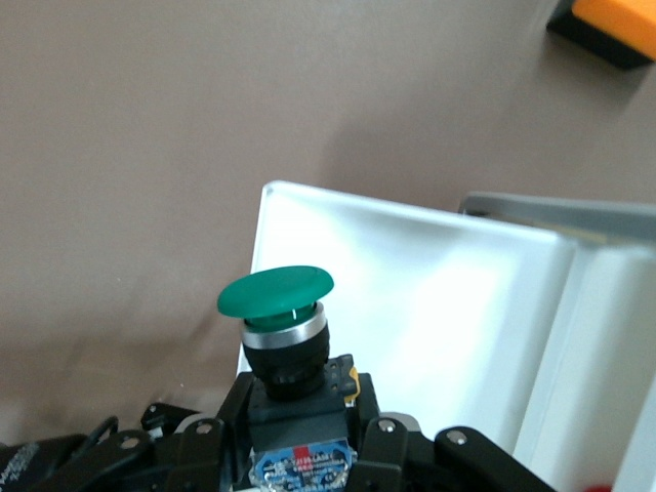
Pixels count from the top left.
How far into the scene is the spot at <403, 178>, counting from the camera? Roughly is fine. The distance between the lens and the spot at <403, 178> is 318 mm.
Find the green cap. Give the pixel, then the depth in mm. <278, 291>, 132 mm
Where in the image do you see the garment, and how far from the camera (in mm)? I don't see the garment anywhere in the frame.
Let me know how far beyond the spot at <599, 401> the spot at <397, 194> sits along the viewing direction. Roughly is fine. The distance from the camera to the spot at <397, 194> exceeds that to the spot at <599, 401> by 84 mm.
